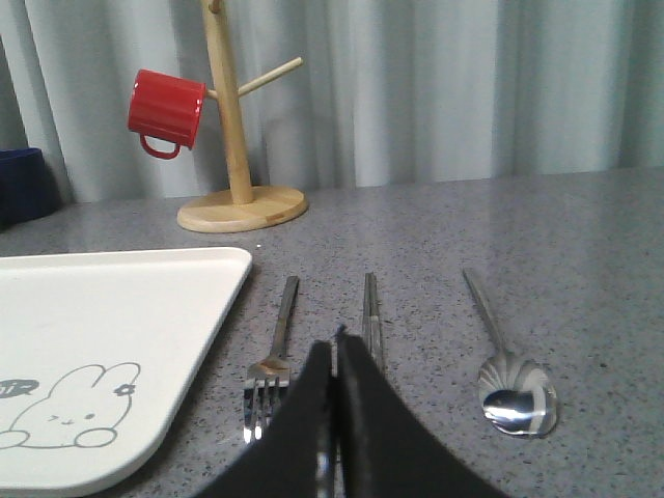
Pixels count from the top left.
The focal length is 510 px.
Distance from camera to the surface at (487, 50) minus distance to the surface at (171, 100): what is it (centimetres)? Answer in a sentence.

The distance from the camera to the surface at (487, 50) exceeds that to the surface at (171, 100) by 10.5 cm.

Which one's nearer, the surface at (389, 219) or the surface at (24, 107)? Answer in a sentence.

Of the two, the surface at (389, 219) and the surface at (24, 107), the one nearest the camera is the surface at (389, 219).

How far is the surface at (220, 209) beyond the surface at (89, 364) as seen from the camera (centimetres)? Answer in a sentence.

The difference in camera distance, the surface at (220, 209) minus the surface at (89, 364), is 26.2 cm.

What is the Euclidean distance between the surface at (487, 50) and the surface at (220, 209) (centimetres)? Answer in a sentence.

The estimated distance from the surface at (220, 209) to the surface at (487, 50) is 36.8 cm.

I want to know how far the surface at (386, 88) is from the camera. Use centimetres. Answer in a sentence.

The surface at (386, 88) has a depth from the camera of 63.1 cm.

